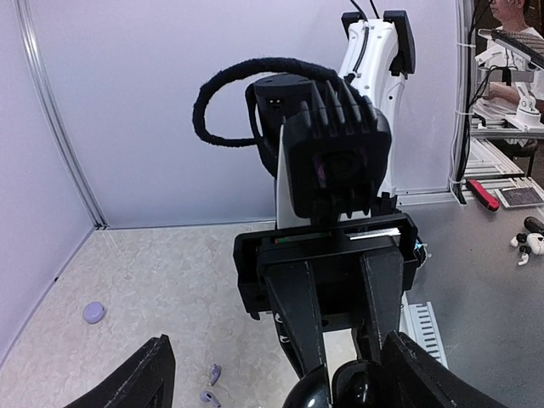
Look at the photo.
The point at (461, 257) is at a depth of 48.9 centimeters.
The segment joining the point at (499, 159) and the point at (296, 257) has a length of 94.9 centimeters.
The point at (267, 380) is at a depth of 37.6 centimeters.
